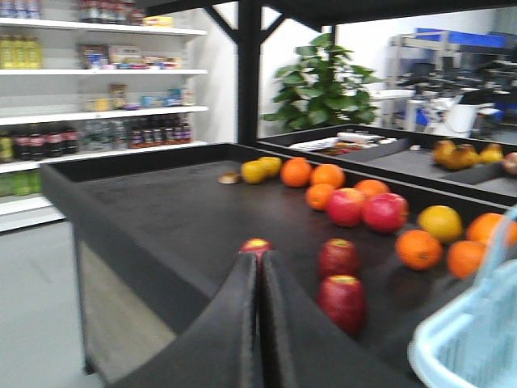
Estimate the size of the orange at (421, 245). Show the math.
Physical size ≈ 7.1 cm
Edges: (404, 263), (432, 236)
Apparent size = √((432 - 404)² + (263 - 236)²) = 39 px
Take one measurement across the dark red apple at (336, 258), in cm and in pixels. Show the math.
Physical size ≈ 6.4 cm
Edges: (318, 259), (358, 257)
Apparent size = √((358 - 318)² + (259 - 257)²) = 40 px
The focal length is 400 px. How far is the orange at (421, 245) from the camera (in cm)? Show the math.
Depth = focal length · physical size / apparent size = 400 · 7.1 / 39 = 72.8 cm
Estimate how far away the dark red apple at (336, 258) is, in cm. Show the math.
Depth = focal length · physical size / apparent size = 400 · 6.4 / 40 = 64.0 cm
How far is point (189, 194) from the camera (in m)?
1.180
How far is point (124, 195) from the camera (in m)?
1.164
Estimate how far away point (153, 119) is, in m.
3.188
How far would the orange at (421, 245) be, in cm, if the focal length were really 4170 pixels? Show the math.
Depth = focal length · physical size / apparent size = 4170 · 7.1 / 39 = 759.2 cm
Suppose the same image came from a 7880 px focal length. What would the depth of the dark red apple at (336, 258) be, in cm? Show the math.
Depth = focal length · physical size / apparent size = 7880 · 6.4 / 40 = 1260.8 cm
